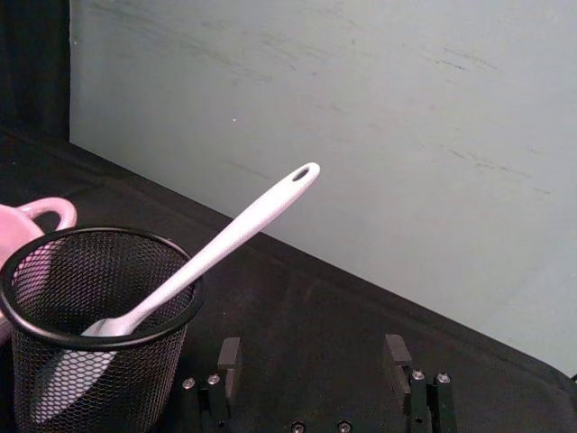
The scene depth at the surface at (473, 181) is 64.4 cm.
The 3D distance between the surface at (205, 176) and the surface at (116, 69) comes to 30.1 cm.
The camera is separated from the surface at (205, 176) by 80.4 cm.
The z-distance from the camera to the surface at (169, 142) is 80.1 cm.
As the crow flies, the surface at (132, 382) to the surface at (169, 142) is 70.5 cm.
Between the surface at (116, 69) and the surface at (132, 382), the one lying at greater depth is the surface at (116, 69).
